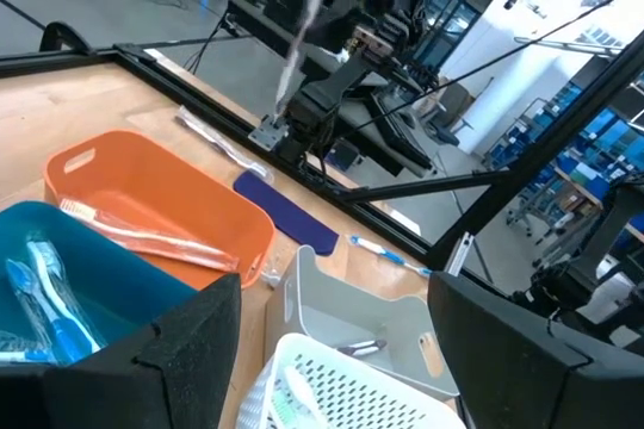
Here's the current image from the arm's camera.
Query: Determine whether the blue tray at pixel (125,291) is within 20 centimeters of the end-effector fingertips. Write 1 for yes and 0 for no.
Result: 0
